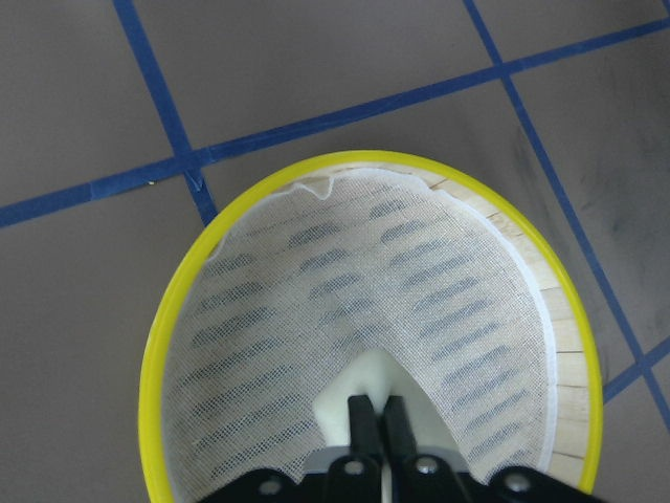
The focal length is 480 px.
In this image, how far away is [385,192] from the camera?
26.4 cm

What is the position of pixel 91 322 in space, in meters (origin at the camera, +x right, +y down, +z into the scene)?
(-0.118, 0.034, 0.230)

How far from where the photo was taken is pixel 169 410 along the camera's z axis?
0.21 metres

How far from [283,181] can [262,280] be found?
0.173 ft

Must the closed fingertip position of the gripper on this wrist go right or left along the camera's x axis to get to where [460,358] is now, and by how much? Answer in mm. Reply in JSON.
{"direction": "right", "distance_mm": 56}

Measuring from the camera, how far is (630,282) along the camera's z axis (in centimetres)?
36.1

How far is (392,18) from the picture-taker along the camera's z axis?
1.096 feet

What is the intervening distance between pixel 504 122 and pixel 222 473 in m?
0.29

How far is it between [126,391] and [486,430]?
0.19 metres

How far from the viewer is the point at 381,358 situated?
0.17m

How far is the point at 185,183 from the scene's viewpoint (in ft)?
0.85

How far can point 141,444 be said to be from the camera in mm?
193

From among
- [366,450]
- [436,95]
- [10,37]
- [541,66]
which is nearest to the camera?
[366,450]

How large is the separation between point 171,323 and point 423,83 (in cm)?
23.3

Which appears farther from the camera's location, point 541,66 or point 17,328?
point 541,66

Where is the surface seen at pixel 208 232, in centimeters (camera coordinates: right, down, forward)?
(-5.6, -0.8, 20.9)

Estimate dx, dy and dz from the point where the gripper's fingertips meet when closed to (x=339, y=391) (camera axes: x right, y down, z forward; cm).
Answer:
(-1.2, -1.1, 0.1)

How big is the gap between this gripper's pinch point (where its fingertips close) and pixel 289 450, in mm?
94

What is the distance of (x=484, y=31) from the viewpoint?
36.3 cm

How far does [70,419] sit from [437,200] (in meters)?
0.21

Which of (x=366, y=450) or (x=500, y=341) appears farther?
(x=500, y=341)

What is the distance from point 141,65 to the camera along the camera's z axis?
0.27 metres

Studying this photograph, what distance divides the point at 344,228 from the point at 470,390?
4.49 inches

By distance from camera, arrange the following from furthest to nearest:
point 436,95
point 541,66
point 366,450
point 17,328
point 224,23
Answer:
point 541,66 > point 436,95 > point 224,23 > point 17,328 > point 366,450

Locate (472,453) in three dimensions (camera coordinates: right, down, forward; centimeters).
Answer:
(7.1, 10.8, 25.9)

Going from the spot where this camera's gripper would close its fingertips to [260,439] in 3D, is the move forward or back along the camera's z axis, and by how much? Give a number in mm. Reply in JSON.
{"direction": "forward", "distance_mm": 74}

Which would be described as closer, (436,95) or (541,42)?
(436,95)
